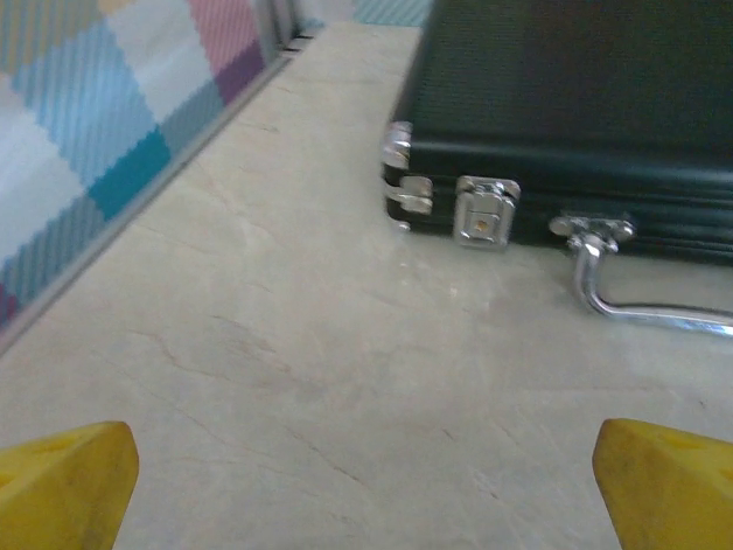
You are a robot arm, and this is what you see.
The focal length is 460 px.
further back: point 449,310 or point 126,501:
point 449,310
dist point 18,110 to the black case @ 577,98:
32.5 cm
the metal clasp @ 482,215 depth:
21.8 cm
